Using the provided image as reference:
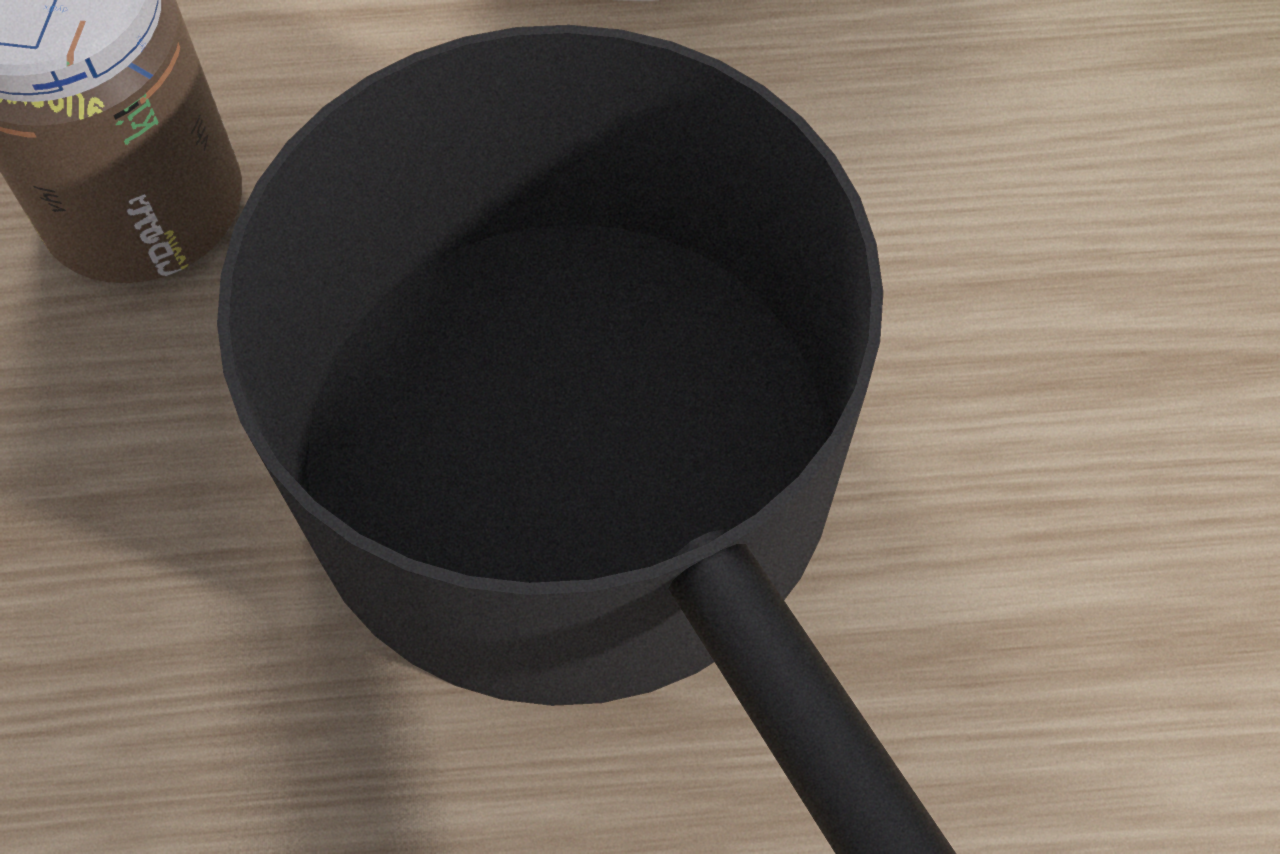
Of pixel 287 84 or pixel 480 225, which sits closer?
pixel 480 225

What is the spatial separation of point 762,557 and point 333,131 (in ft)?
0.546

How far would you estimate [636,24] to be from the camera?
1.878ft

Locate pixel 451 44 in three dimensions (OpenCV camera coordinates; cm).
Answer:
(-5.2, -10.6, 44.7)

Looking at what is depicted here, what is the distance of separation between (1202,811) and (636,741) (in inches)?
6.21

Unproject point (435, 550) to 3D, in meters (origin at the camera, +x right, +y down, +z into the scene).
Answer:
(-0.061, 0.037, 0.477)

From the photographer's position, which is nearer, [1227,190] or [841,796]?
[841,796]

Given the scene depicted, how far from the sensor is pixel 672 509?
483 millimetres

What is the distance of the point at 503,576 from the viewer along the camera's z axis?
473mm

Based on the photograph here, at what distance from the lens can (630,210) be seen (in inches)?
20.39

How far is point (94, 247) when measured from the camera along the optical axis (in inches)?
19.66

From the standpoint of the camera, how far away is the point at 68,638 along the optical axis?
1.541 ft

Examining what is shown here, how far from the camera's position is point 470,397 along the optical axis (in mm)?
500

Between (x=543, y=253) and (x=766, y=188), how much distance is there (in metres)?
0.089

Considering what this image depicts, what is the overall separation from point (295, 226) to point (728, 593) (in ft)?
0.555

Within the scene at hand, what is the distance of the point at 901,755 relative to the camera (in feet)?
1.485
